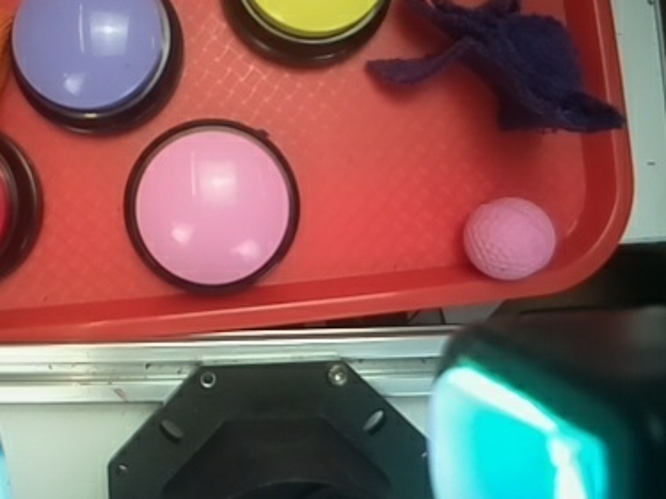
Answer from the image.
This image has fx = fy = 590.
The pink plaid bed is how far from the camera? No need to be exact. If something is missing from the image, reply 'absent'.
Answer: absent
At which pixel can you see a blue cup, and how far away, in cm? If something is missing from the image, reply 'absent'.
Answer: absent
Along the viewing direction, how far away is the small pink dimpled ball? No need to be exact. If something is missing from the image, reply 'absent'.
Answer: Roughly 30 centimeters.
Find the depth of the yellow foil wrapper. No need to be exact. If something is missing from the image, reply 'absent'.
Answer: absent
